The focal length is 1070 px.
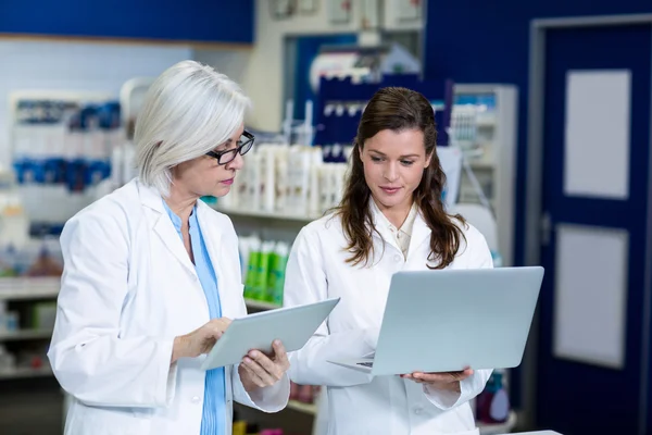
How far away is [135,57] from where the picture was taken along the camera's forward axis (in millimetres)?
8844

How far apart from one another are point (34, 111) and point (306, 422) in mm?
3876

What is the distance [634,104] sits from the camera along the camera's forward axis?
6.01 m

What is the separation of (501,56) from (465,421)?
4393mm

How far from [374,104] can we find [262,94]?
20.5ft

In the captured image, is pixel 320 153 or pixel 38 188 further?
pixel 38 188

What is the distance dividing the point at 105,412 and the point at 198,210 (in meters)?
0.54

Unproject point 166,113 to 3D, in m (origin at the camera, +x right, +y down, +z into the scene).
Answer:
(-0.35, -0.23, 2.35)

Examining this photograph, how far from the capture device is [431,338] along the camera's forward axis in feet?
8.00

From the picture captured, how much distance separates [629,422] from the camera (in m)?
6.09

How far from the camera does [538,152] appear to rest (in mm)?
6574

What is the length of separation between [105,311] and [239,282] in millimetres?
401

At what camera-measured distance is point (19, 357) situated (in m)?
7.46

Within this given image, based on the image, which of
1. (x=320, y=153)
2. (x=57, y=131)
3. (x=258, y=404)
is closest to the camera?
(x=258, y=404)

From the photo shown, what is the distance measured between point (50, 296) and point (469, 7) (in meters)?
3.45

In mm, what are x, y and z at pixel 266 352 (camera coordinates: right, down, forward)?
(-133, 303, 2393)

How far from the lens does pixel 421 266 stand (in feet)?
8.97

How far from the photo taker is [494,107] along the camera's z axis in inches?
255

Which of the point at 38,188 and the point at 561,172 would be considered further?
the point at 38,188

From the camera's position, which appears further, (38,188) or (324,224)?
(38,188)

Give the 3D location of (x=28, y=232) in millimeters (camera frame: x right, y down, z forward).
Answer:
(-2251, 111, 8078)

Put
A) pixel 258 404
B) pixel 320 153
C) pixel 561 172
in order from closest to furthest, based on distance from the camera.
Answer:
pixel 258 404 < pixel 320 153 < pixel 561 172

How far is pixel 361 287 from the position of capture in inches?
106
